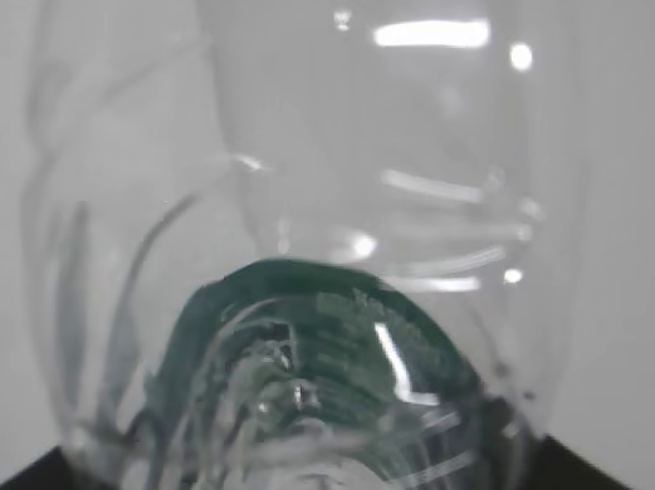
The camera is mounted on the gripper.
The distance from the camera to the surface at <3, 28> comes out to 294mm.
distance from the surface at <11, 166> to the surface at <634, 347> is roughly 352mm
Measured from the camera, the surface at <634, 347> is 371mm away.
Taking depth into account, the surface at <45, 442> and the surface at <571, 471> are 262mm apart.
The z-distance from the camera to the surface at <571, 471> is 78mm.
